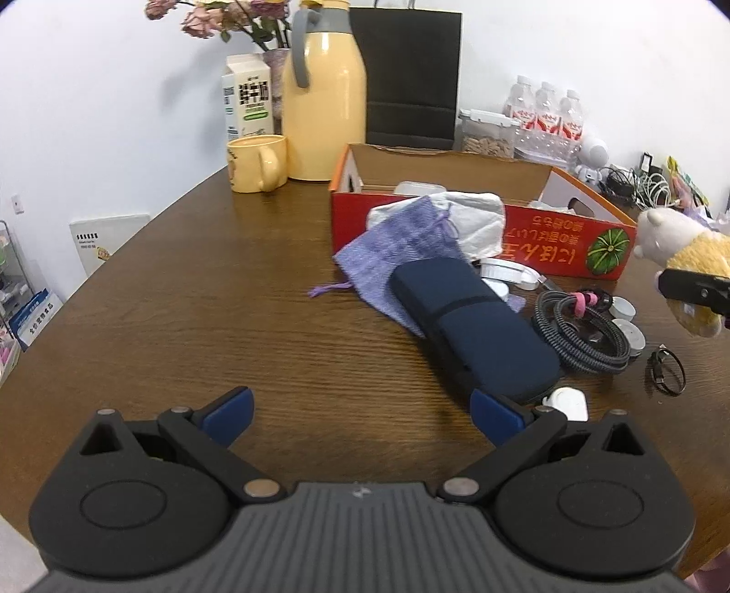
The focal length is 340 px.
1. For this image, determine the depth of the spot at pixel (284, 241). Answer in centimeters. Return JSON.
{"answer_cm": 35.2}
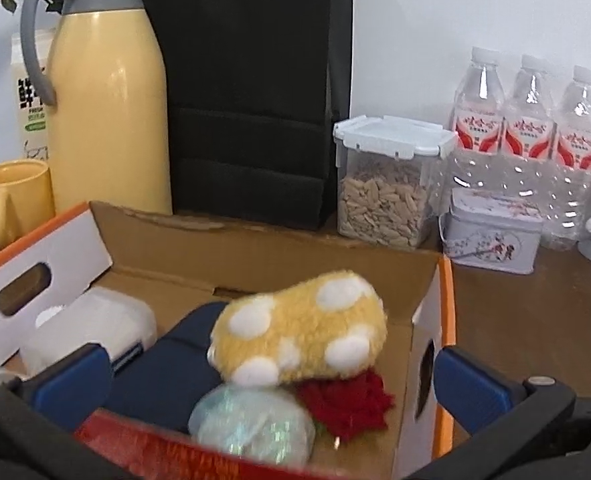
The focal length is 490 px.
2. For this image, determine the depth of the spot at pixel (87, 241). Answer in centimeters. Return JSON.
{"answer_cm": 43.5}
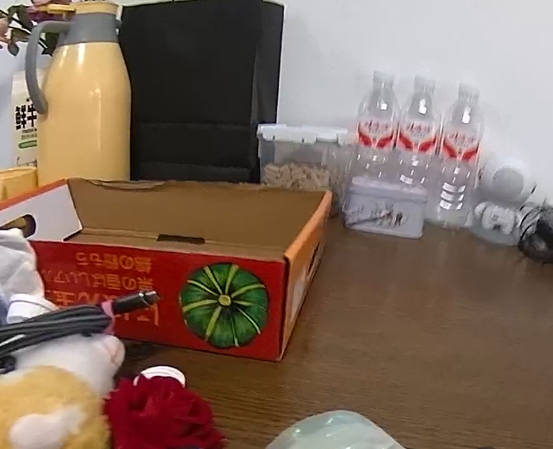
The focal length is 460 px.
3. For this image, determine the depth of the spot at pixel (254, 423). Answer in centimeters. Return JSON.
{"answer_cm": 23.4}
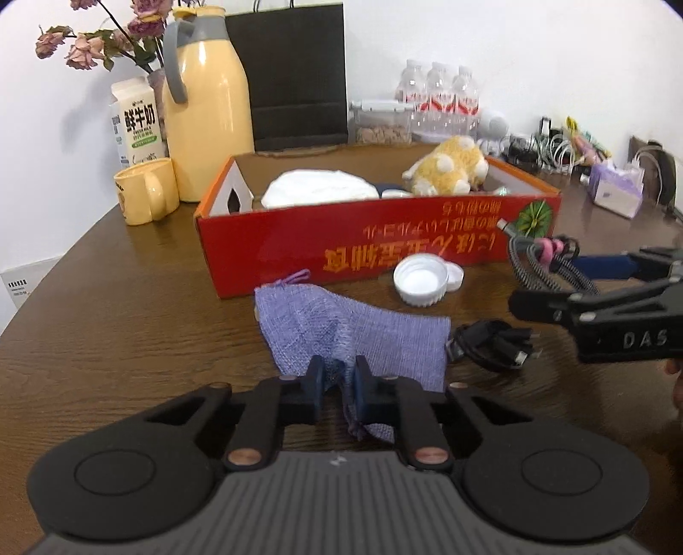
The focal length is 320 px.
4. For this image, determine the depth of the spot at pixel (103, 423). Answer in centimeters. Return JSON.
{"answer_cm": 14.2}
